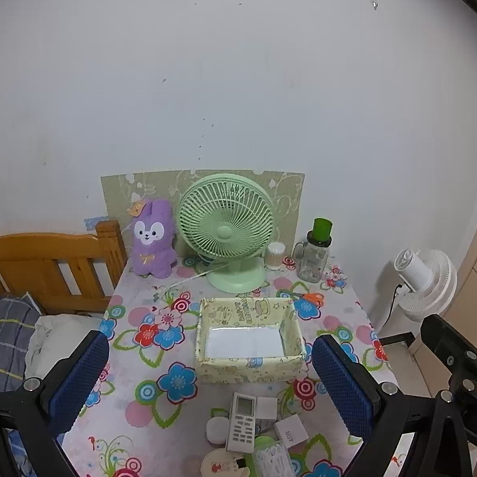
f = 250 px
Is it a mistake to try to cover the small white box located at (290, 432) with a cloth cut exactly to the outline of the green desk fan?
no
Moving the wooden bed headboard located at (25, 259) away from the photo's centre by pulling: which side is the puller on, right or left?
left
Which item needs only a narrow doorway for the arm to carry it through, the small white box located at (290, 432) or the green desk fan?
the small white box
